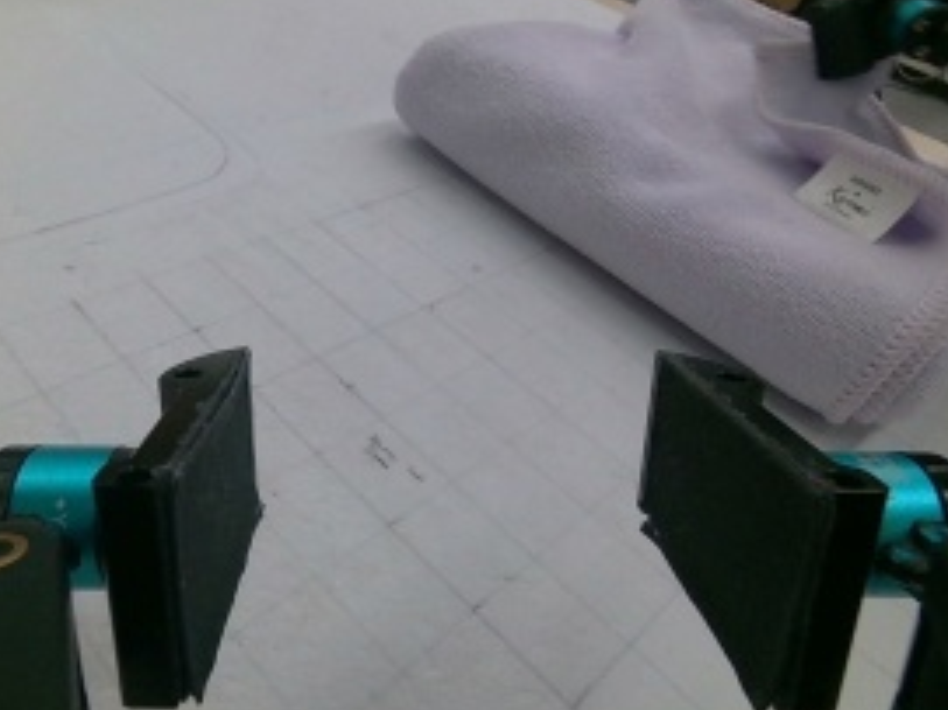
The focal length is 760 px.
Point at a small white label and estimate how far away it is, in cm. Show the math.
Pixel: (855, 194)
Endpoints: (817, 177), (898, 218)
Apparent span = √((898 - 817)² + (218 - 177)²) = 91 px
Actual span ≈ 2.6 cm
Depth = focal length × actual span / apparent span = 760 × 2.6 / 91 = 21.7 cm
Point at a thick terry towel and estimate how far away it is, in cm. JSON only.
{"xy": [652, 131], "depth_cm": 23.6}
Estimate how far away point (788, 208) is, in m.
0.222
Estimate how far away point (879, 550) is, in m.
0.073
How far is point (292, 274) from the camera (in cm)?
21.3
